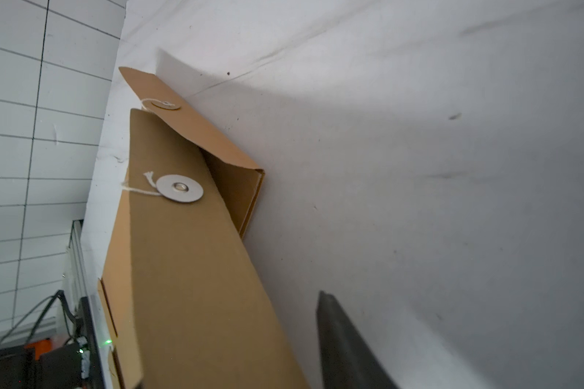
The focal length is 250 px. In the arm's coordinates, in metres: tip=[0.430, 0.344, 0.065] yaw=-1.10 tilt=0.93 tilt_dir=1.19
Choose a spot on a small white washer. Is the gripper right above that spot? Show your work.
Small white washer: pixel (181, 189)
Spot straight below the gripper: (321, 287)
Offset right in the image ≈ -0.060 m
Offset up in the image ≈ 0.047 m
Image right, in the arm's axes = (cos(yaw), sin(yaw)) = (cos(-1.10), sin(-1.10)) = (0.454, -0.891)
Image up, in the arm's axes = (-sin(yaw), cos(yaw)) = (0.891, 0.454)
Move = offset right × image right + offset up × image up = -0.060 × (0.454, -0.891) + 0.047 × (0.891, 0.454) = (0.015, 0.075) m
Goal = tip + move = (0.430, 0.344) + (0.015, 0.075) = (0.445, 0.419) m
Length of the move = √(0.015² + 0.075²) = 0.076 m
Lined up (within 0.02 m)? 0.076 ≥ 0.02, so no
